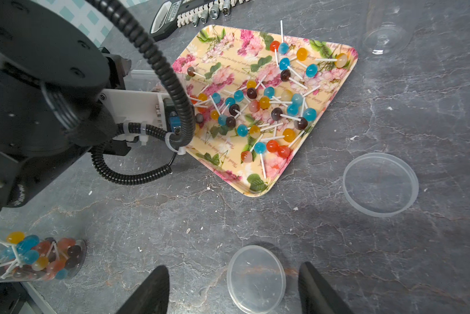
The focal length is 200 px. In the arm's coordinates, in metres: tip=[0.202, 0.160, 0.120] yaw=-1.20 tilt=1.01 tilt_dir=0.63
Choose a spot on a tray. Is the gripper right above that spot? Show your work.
Tray: at (229, 169)
Going straight down, the gripper lands at: (277, 282)
Error right in the image ≈ -0.048 m
Error up in the image ≈ 0.119 m
Image right, in the arm's axes = (cos(yaw), sin(yaw)) = (cos(-1.20), sin(-1.20)) = (0.362, -0.932)
Image up, in the arm's axes = (-sin(yaw), cos(yaw)) = (0.932, 0.362)
Move = error right × image right + error up × image up = -0.048 × (0.362, -0.932) + 0.119 × (0.932, 0.362) = (0.094, 0.088) m
Goal = tip + move = (0.202, 0.160) + (0.094, 0.088) = (0.296, 0.248) m
Distance to move = √(0.094² + 0.088²) = 0.129 m
Lined up (within 0.02 m)? 0.129 ≥ 0.02, so no
